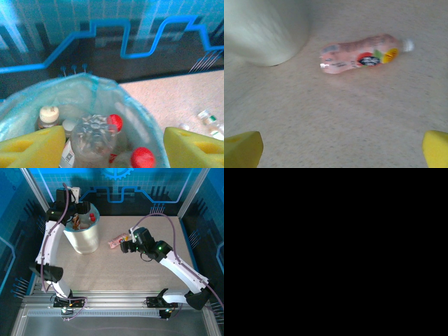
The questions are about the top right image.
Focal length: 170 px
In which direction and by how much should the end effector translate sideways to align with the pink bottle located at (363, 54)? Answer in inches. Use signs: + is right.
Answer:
1.9
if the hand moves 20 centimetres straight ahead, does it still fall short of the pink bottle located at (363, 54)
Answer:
yes
